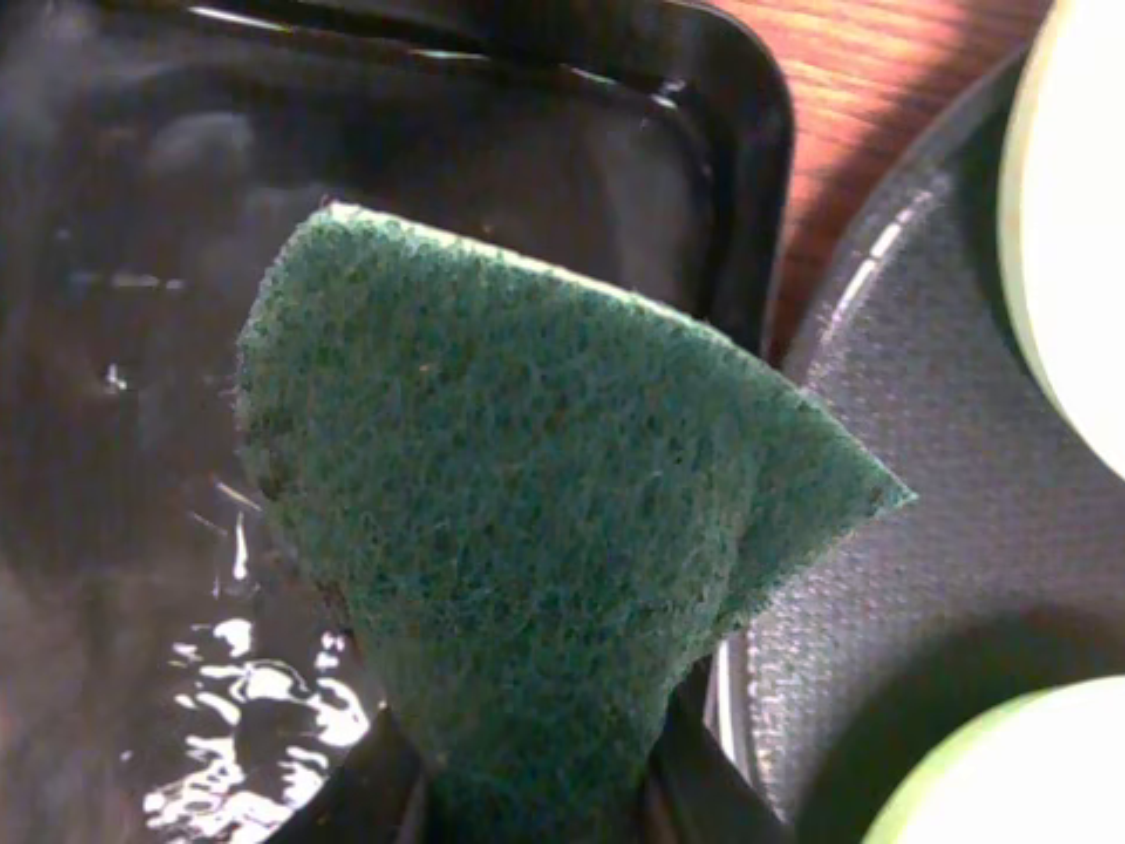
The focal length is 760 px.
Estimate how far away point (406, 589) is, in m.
0.074
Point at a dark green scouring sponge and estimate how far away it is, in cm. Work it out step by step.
Pixel: (556, 481)
Endpoints: (259, 303), (688, 666)
Size in pixels = sqrt((688 - 259)^2 + (666 - 303)^2) = 562 px
Real size ≈ 5.6 cm
Depth = focal length * real size / size in pixels = 760 * 5.6 / 562 = 7.6 cm
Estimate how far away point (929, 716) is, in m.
0.215
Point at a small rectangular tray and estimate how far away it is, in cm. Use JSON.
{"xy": [59, 160], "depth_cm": 17.2}
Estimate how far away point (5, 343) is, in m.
0.173
